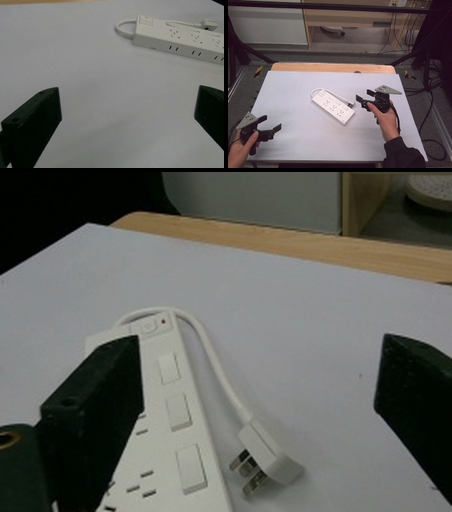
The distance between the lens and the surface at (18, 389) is 332 mm.
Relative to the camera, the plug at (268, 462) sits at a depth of 199 mm.
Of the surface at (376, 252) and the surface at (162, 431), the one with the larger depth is the surface at (376, 252).
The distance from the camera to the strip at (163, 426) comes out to 239 mm.
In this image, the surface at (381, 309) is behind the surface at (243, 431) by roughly 102 mm.
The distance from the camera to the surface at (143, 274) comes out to 447 mm.
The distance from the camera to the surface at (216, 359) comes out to 290 mm.
